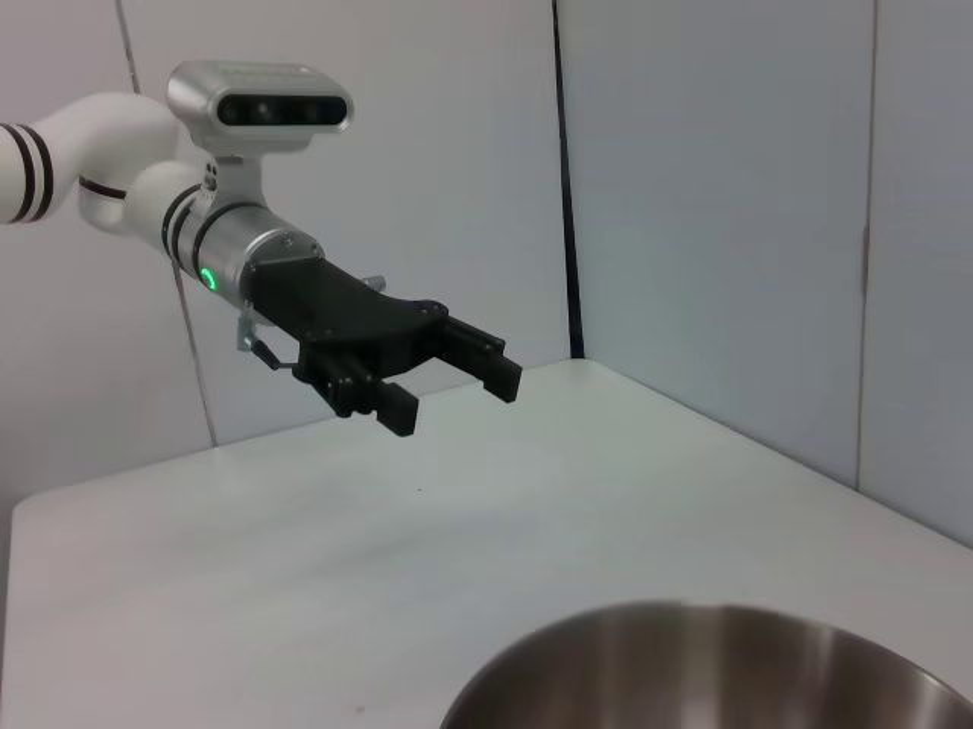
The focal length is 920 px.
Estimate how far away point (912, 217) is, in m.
0.603
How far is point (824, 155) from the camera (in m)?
0.660
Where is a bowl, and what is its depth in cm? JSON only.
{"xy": [715, 669], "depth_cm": 43.9}
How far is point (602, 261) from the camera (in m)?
0.979
